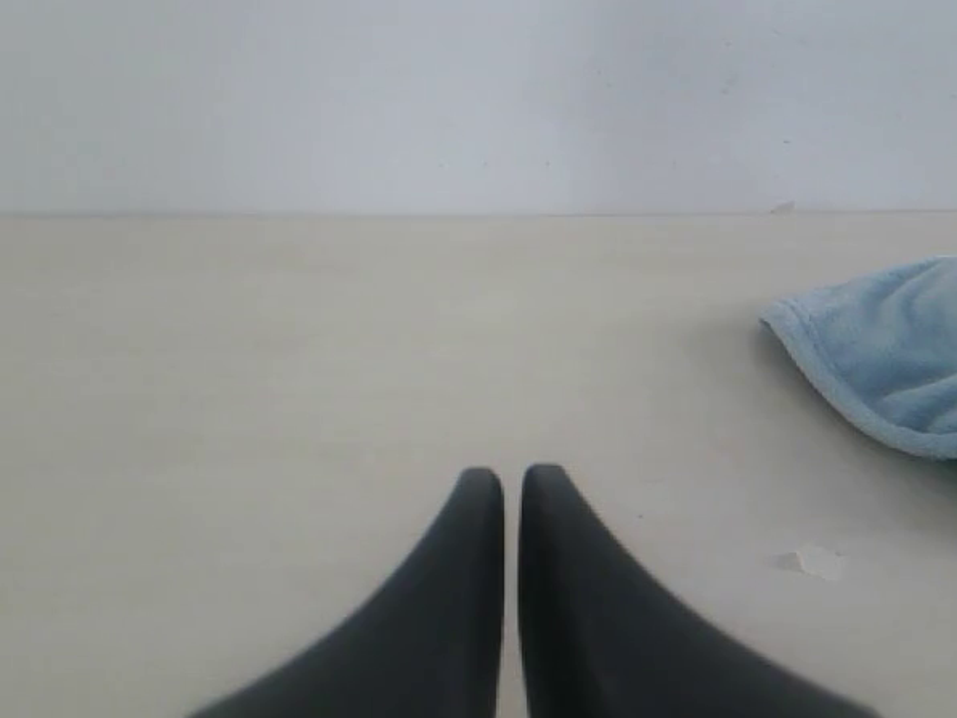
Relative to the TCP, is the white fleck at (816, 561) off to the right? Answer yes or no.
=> Yes
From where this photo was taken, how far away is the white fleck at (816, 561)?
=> 14.1 in
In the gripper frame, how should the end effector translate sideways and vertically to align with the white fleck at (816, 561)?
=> Right 5.3 in, down 5.6 in
